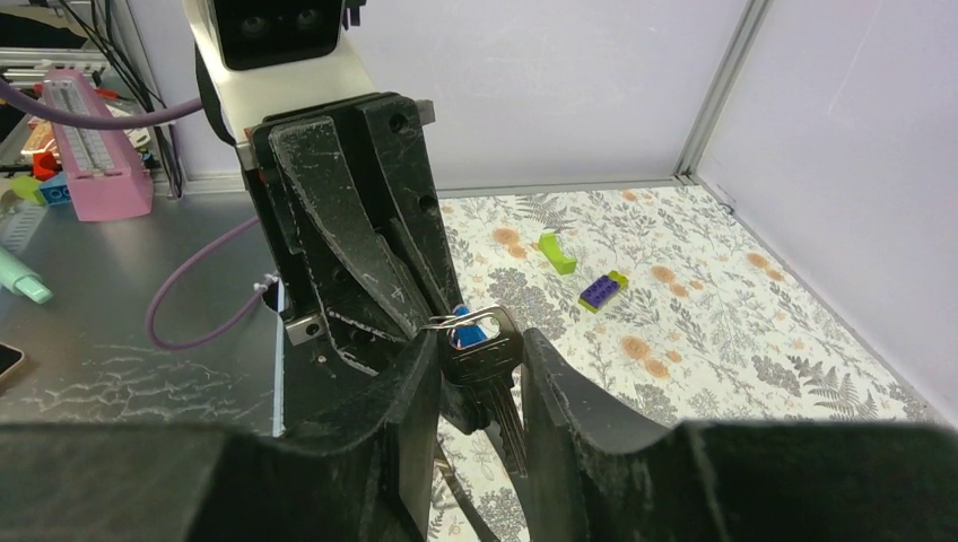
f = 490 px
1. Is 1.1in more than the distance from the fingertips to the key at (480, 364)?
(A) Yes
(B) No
A
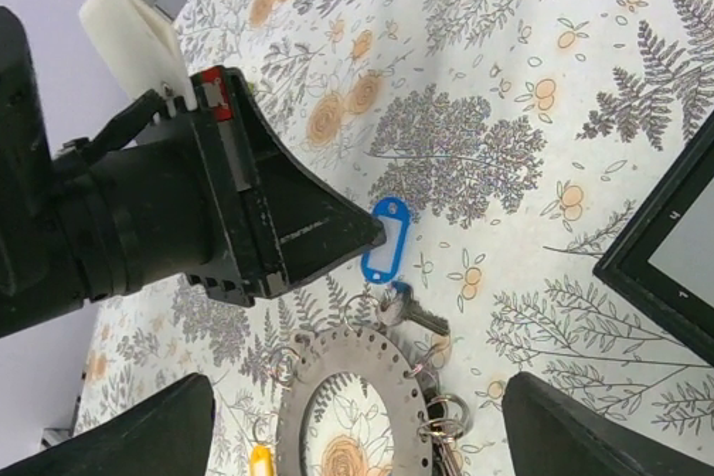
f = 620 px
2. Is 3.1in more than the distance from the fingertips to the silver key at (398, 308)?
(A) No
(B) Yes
A
